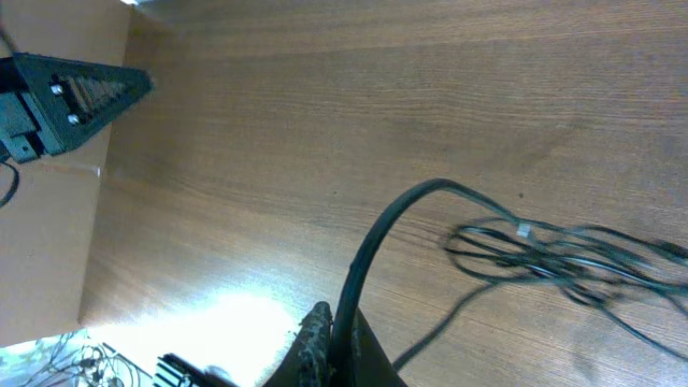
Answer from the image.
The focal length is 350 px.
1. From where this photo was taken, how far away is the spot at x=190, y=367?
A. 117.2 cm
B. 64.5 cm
B.
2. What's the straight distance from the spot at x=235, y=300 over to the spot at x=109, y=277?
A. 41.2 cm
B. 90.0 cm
A.
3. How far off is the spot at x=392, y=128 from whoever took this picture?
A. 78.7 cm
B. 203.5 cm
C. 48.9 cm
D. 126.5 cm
C.
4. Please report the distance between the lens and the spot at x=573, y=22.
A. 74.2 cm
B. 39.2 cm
B.
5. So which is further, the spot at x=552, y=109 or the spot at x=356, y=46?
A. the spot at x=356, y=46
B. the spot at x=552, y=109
A.
